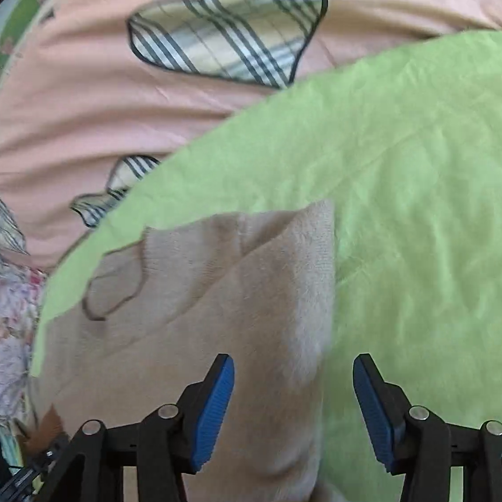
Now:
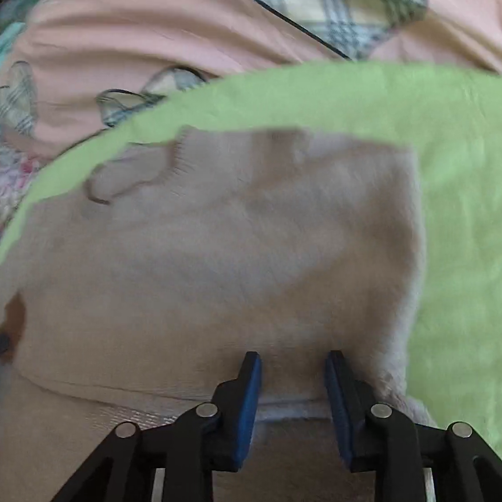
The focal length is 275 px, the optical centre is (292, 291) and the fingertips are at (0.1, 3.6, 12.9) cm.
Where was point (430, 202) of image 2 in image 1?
[396, 239]
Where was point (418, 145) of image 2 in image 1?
[370, 170]
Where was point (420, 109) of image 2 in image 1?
[365, 117]
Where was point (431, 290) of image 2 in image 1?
[409, 358]
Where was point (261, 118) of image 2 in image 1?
[215, 189]
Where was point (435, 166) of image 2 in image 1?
[393, 189]
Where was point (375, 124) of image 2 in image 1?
[322, 158]
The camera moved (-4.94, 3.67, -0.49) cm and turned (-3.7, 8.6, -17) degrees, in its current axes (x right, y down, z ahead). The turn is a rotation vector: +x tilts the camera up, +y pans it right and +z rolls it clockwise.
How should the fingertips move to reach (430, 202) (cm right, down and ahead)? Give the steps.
In image 1: (396, 239)
Lens distortion: too large to triangulate
Estimated depth ~ 16.4 cm
Right of the camera ~ 9.4 cm
Down from the camera ~ -6.1 cm
Offset = (right, down, depth) - fingertips = (9.4, -6.1, 16.4) - (0.1, 3.6, 12.9) = (9.3, -9.7, 3.5) cm
Is that point where the fingertips would close? no
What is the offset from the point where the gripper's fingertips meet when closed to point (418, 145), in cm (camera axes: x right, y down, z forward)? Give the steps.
In image 1: (370, 170)
Lens distortion: too large to triangulate
Estimated depth ~ 18.8 cm
Right of the camera ~ 10.5 cm
Down from the camera ~ -12.2 cm
Offset = (right, down, depth) - fingertips = (10.5, -12.2, 18.8) - (0.1, 3.6, 12.9) = (10.4, -15.8, 5.9) cm
Is that point where the fingertips would close? no
